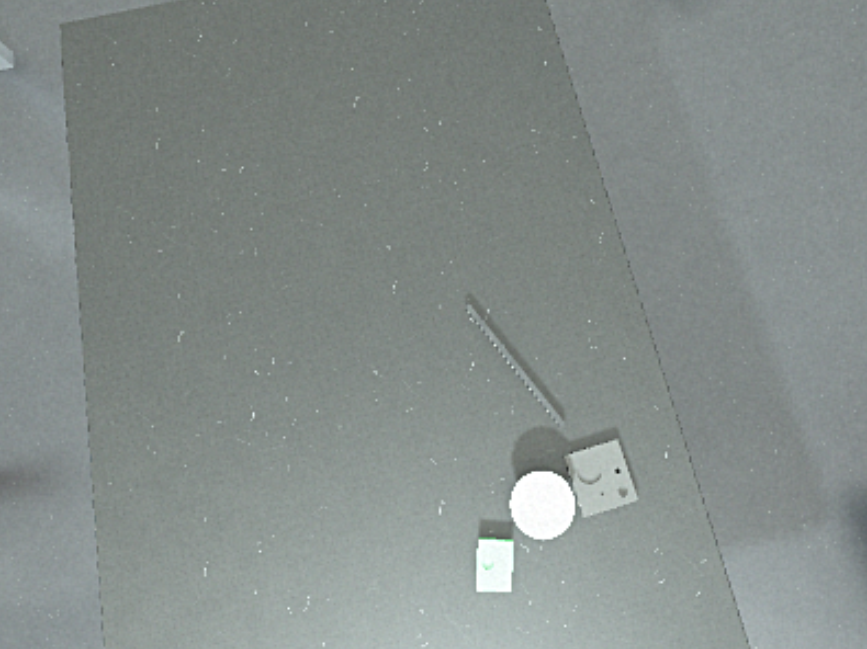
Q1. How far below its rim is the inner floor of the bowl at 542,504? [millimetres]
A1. 31 mm

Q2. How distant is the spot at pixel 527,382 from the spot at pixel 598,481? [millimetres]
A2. 173 mm

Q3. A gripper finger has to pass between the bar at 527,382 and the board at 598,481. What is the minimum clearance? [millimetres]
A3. 40 mm

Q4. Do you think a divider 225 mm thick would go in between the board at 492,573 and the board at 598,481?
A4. no

